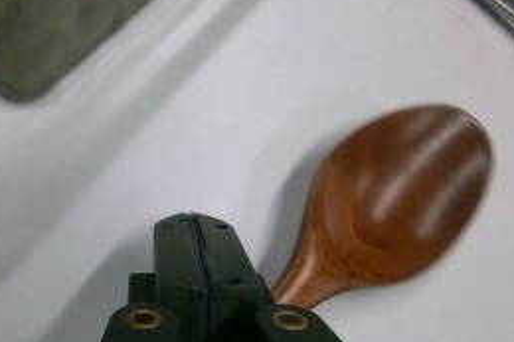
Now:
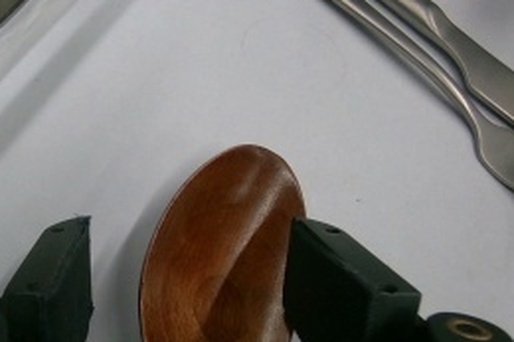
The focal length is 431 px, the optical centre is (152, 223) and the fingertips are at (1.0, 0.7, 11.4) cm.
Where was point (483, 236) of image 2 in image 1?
out of view
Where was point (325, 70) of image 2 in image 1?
[461, 48]
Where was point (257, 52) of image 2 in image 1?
[400, 26]
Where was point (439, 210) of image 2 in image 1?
out of view
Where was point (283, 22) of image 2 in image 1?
[422, 3]
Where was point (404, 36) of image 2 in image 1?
out of view
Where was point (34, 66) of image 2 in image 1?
[207, 15]
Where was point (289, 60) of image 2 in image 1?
[428, 36]
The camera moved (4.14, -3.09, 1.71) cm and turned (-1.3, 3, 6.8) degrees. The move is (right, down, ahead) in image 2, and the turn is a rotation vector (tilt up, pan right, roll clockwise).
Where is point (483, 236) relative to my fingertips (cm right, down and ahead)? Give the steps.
Same point in image 1: out of view, so can't triangulate
Estimated depth ≈ 13.3 cm
Right of the camera ≈ 10.4 cm
Down from the camera ≈ 0.4 cm
From the fingertips = (right, down, depth) - fingertips = (10.4, 0.4, 13.3) - (1.0, 0.7, 11.4) = (9.4, -0.3, 1.9) cm
Between the fingers? no
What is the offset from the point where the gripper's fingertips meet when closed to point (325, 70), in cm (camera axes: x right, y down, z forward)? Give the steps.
Same point in image 1: (461, 48)
Lens distortion: small
With the camera's turn undone = (461, 48) rotated by (1.3, -3, -6.8) degrees = (408, 9)
Parallax in x = 408 - 325 = 83 px
Pixels from centre = 408 - 152 = 256 px
Depth = (focal length * move right - pixels from centre * move ahead) / parallax = (431 * 4.14 - 256 * 1.71) / 83 = (1784.34 - 437.76) / 83 = 1346.58 / 83 = 16.2 cm
Right of the camera = (x - centre x) * depth / focal length = (325 - 152) * 16.2 / 431 = 6.5 cm
Down from the camera = (y - centre y) * depth / focal length = (70 - 223) * 16.2 / 431 = -5.8 cm
From the fingertips = (right, down, depth) - fingertips = (6.5, -5.8, 16.2) - (1.0, 0.7, 11.4) = (5.5, -6.5, 4.8) cm
Between the fingers? no
